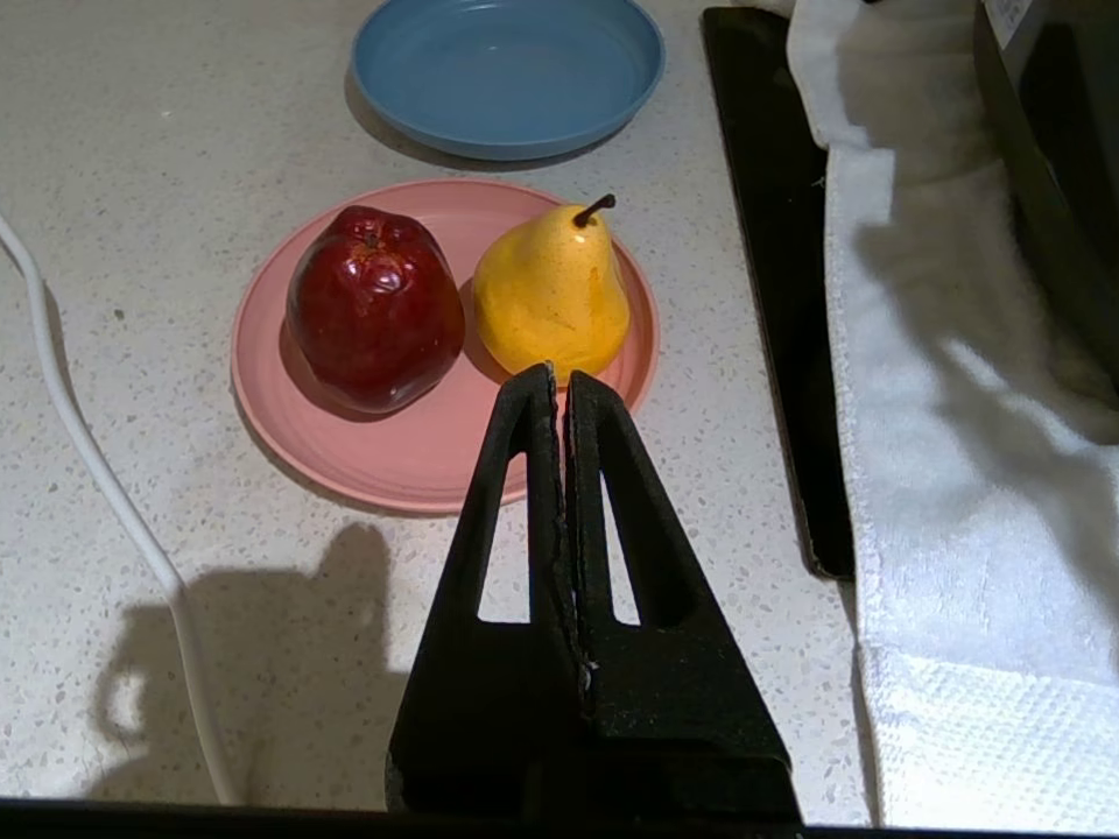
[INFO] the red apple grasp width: 61 millimeters.
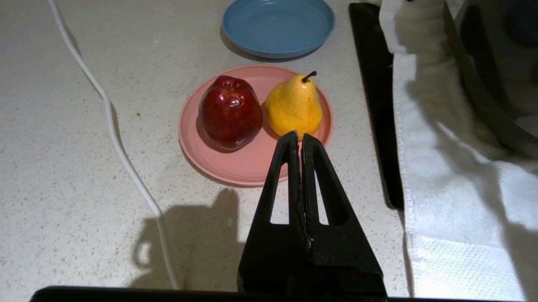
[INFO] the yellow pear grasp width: 58 millimeters.
